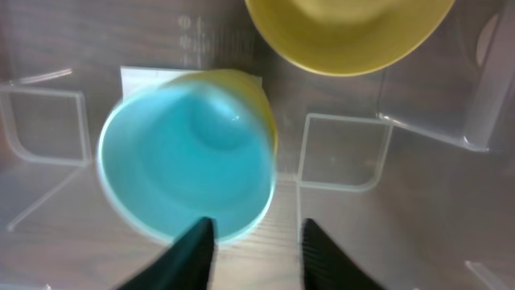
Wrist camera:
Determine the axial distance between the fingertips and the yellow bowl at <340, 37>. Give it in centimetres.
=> 13.6
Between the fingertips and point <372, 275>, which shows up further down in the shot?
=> point <372, 275>
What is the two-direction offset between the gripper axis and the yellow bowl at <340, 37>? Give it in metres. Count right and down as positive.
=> [0.062, -0.063]
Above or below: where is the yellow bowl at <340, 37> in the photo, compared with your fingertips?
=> above
